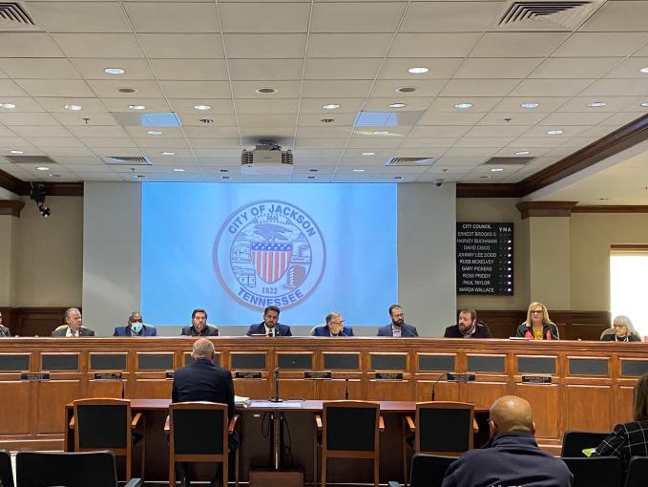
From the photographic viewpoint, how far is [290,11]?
231 inches

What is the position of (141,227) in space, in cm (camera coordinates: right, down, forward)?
(-299, -26, 1278)

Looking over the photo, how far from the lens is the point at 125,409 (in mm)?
6221

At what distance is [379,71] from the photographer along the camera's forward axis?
287 inches

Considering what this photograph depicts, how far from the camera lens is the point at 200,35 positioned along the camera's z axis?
6324 mm

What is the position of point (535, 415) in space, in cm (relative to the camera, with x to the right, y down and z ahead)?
(228, 187, 876)

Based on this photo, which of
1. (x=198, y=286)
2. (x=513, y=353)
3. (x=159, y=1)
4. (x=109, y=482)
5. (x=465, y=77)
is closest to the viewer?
(x=109, y=482)

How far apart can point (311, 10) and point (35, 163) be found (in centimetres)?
691

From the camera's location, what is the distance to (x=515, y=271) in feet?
45.7

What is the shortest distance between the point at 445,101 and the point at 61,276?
779 cm

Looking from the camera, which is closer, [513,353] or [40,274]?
[513,353]

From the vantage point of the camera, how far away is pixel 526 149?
430 inches

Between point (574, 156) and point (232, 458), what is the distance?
7032 millimetres

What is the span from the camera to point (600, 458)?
388 cm

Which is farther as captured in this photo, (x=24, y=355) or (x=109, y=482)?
(x=24, y=355)

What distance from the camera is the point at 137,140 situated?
9.93m

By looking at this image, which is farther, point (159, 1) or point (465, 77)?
point (465, 77)

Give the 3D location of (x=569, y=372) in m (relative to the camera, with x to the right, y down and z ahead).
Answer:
(2.66, 1.42, 8.88)

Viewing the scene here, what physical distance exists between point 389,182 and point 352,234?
3.49ft

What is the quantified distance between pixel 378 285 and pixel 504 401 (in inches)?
368

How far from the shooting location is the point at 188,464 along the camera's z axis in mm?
6598

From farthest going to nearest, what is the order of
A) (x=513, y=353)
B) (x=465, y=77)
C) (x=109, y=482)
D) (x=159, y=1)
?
(x=513, y=353)
(x=465, y=77)
(x=159, y=1)
(x=109, y=482)

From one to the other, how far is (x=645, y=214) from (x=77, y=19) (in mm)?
11545
